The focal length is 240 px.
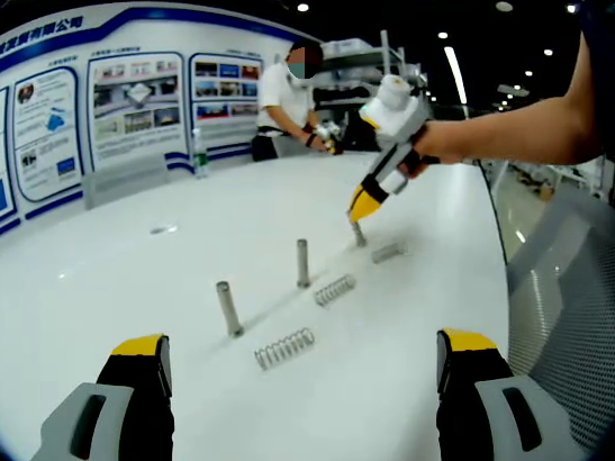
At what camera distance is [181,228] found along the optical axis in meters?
0.448

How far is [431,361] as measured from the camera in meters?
0.165

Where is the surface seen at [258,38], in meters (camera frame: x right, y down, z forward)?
(-0.561, -2.257, 2.094)

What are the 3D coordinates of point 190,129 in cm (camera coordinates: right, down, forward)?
(-111.4, -96.3, 193.9)

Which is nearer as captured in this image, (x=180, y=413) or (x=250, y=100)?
(x=180, y=413)

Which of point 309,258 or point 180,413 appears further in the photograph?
point 309,258

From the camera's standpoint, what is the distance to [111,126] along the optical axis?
52.27 inches

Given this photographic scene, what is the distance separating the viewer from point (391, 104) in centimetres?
24.3

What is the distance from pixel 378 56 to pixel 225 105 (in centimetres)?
165.5

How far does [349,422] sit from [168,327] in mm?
196

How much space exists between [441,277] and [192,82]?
8.058 feet

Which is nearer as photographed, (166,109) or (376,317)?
(376,317)

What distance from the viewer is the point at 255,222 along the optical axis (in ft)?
1.537

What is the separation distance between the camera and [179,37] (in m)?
1.451

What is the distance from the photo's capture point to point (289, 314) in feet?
0.771

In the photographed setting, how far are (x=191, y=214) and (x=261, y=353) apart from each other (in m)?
0.441

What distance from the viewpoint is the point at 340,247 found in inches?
14.21

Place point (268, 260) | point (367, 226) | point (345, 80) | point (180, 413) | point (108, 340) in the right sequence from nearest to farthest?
point (180, 413) → point (108, 340) → point (268, 260) → point (367, 226) → point (345, 80)

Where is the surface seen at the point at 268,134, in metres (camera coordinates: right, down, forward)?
(-0.262, -0.647, 1.499)

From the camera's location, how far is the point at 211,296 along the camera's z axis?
0.259 m

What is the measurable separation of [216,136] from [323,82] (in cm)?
173.7

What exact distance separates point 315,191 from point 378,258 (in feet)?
1.240

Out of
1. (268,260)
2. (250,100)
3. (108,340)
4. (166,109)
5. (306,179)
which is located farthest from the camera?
(250,100)
